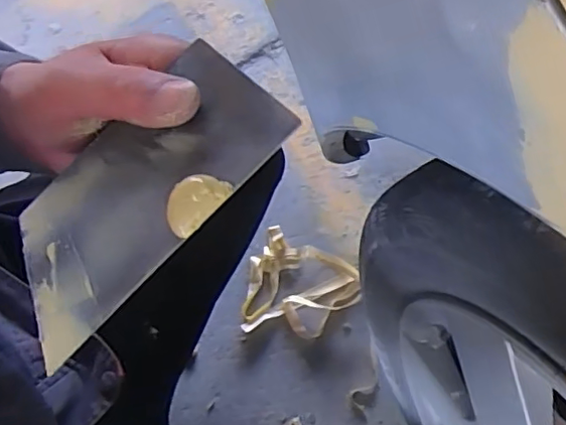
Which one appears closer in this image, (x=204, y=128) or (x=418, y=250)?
(x=204, y=128)

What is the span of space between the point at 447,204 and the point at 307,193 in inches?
19.85

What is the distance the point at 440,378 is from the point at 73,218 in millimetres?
456

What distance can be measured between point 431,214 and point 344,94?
115 mm

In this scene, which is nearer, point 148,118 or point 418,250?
point 148,118

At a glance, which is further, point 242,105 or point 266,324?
point 266,324

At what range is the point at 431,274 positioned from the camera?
0.445 m

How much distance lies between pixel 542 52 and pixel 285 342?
0.668m

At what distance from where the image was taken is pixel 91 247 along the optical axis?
23.4 centimetres

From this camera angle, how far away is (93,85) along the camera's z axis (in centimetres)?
24.1

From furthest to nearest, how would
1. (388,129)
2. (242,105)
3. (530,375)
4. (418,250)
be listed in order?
(418,250)
(530,375)
(388,129)
(242,105)

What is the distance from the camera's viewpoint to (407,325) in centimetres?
56.8

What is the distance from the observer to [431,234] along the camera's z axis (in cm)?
40.8

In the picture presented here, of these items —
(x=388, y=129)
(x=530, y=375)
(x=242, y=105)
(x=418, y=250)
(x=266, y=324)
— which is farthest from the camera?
(x=266, y=324)

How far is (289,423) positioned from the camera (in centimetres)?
78.1

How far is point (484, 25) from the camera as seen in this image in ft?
0.690

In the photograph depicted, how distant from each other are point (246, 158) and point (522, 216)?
182 millimetres

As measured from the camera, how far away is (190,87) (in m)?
0.232

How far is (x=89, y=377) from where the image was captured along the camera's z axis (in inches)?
18.19

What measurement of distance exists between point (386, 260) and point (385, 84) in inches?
9.99

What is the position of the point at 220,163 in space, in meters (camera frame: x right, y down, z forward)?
(-0.024, -0.019, 0.222)

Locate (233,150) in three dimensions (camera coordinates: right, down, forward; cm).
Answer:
(-1.9, -2.4, 22.3)

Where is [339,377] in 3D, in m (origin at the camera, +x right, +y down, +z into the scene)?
(0.079, 0.228, 0.807)
